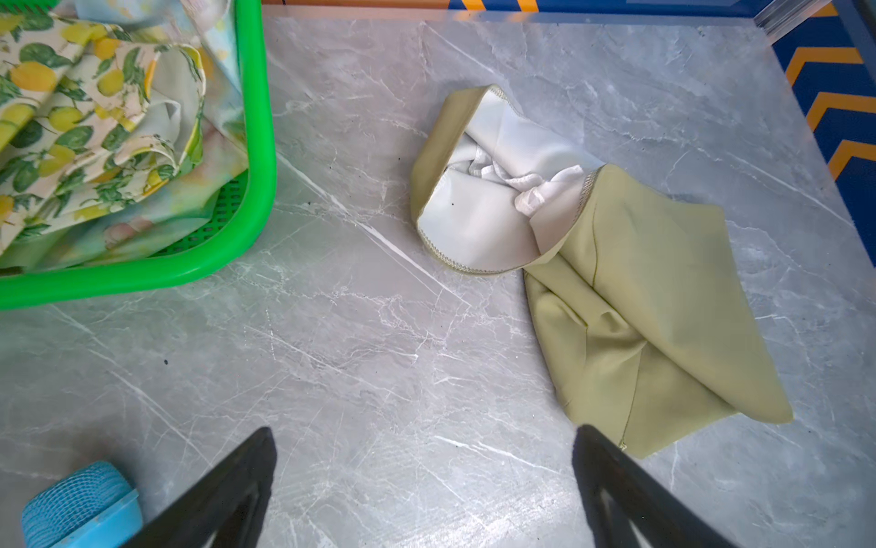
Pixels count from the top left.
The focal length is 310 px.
Input: Looking at the image, how far left or right of the fingertips is the green basket near (190, 259)?
Output: Left 0.135 metres
Input: How far does the TCP still need to travel forward to reach the level of the green basket near (190, 259)?
Output: Around 0.095 metres
